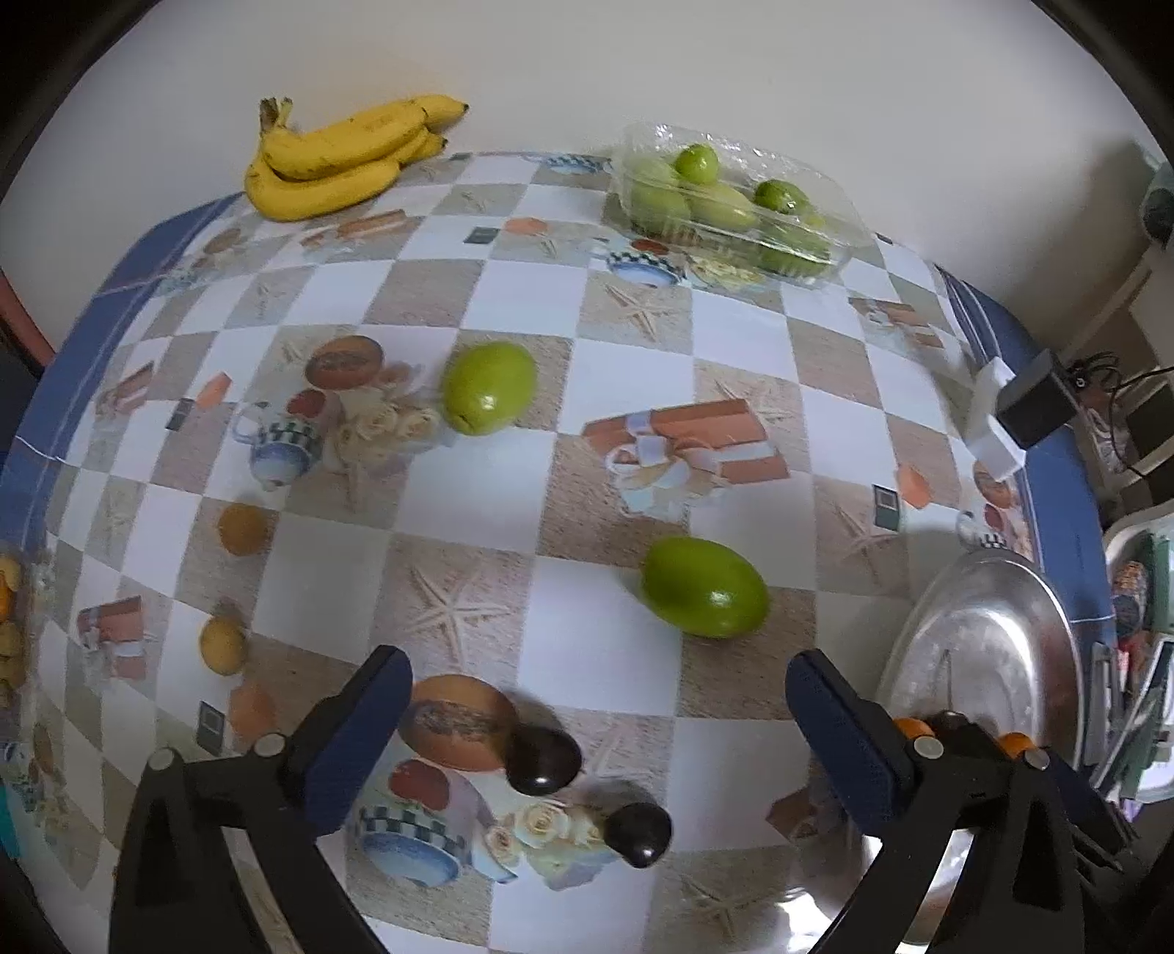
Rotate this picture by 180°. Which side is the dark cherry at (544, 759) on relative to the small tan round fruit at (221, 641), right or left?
Left.

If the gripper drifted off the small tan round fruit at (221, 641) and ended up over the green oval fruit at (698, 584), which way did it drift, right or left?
Right.

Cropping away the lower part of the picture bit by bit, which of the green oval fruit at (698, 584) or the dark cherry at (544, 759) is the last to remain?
The green oval fruit.

